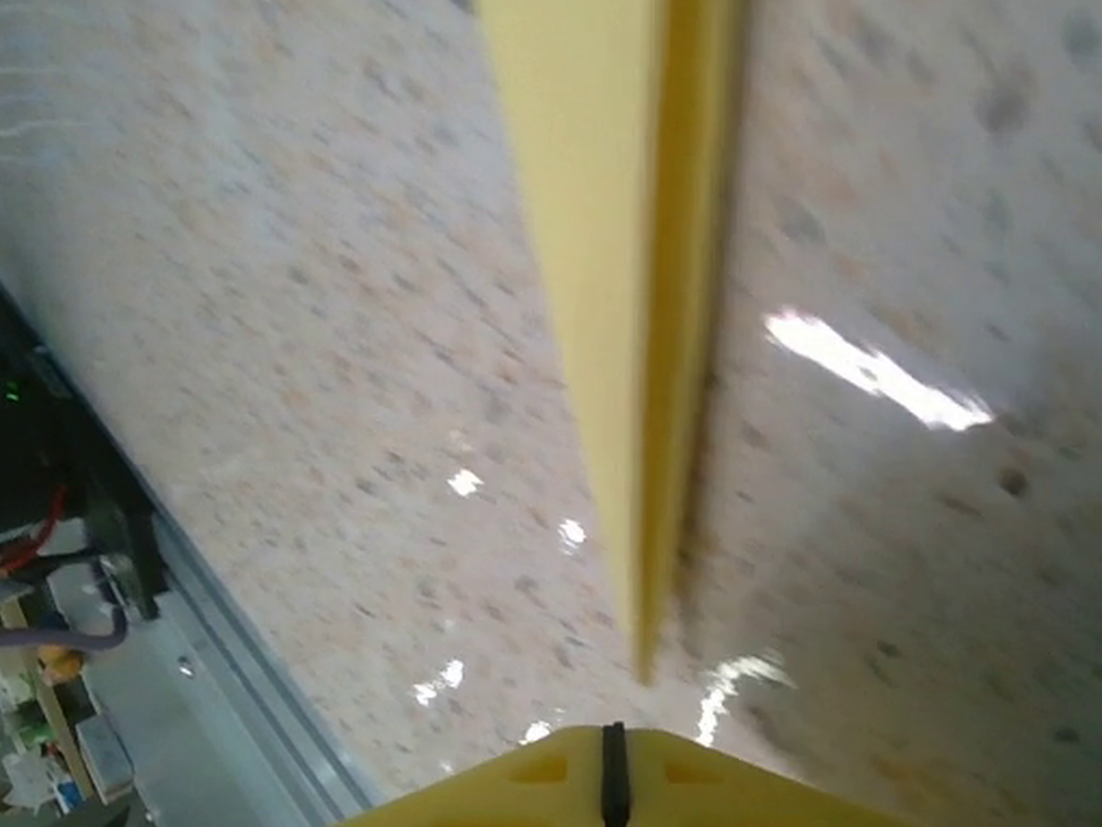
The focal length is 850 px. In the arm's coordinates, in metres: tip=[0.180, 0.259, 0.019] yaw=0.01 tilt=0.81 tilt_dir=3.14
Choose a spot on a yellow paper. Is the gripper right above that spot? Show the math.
Yellow paper: pixel (612, 24)
Spot straight below the gripper: (708, 701)
Gap right in the picture ≈ -0.012 m
Gap up in the picture ≈ 0.074 m
Picture right, in the arm's axes = (cos(yaw), sin(yaw)) = (cos(0.01), sin(0.01)) = (1.000, 0.010)
Picture up, in the arm's axes = (-sin(yaw), cos(yaw)) = (-0.010, 1.000)
Move = gap right × picture right + gap up × picture up = -0.012 × (1.000, 0.010) + 0.074 × (-0.010, 1.000) = (-0.013, 0.074) m
New position = tip + move = (0.180, 0.259) + (-0.013, 0.074) = (0.167, 0.333) m
Distance to move = √((-0.013)² + 0.074²) = 0.075 m
Lined up (within 0.02 m)? 0.075 ≥ 0.02, so no
